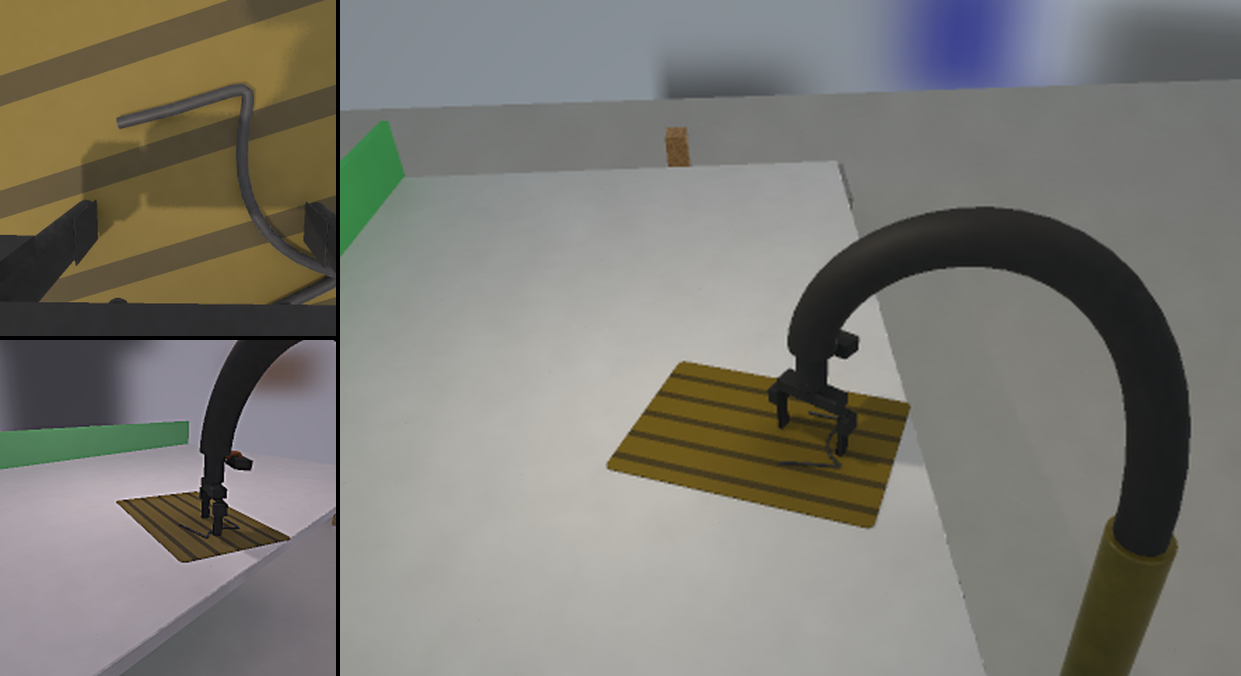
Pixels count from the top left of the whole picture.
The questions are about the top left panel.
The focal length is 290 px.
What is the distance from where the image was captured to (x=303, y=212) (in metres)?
0.14

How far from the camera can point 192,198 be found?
145 millimetres

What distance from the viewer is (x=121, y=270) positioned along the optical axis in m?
0.16

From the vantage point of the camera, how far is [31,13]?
0.14 meters

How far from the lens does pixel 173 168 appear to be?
143mm

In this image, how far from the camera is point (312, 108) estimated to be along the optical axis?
0.424 ft
